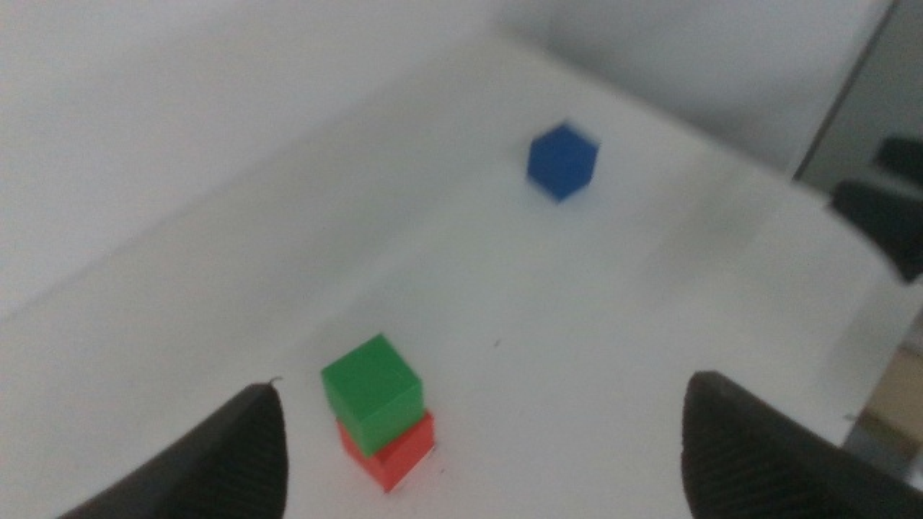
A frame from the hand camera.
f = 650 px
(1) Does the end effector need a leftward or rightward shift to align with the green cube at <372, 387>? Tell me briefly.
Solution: The green cube at <372, 387> lies to the gripper's left.
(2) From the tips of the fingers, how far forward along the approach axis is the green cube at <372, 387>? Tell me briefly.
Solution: To be level with the green cube at <372, 387>, the gripper must still advance 27.2 cm.
